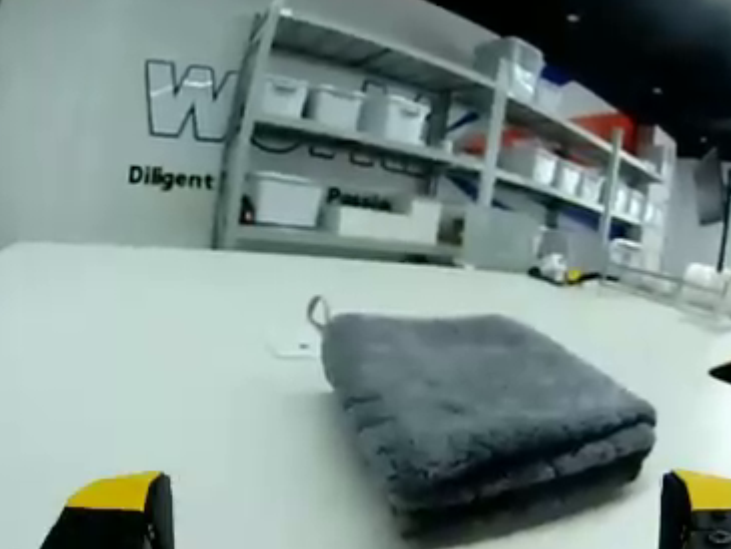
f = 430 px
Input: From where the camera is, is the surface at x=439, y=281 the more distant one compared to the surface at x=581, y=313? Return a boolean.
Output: True
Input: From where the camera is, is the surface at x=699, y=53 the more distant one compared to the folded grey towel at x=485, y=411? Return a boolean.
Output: True
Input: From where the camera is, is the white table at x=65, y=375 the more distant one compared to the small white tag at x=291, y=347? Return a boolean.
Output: False
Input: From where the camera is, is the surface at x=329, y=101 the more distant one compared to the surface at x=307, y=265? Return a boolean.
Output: True
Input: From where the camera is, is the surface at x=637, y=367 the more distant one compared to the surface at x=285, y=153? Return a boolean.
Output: False
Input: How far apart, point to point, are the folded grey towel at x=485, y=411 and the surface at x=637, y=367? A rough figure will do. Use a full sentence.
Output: In the real scene, the folded grey towel at x=485, y=411 and the surface at x=637, y=367 are separated by 40cm, point to point.
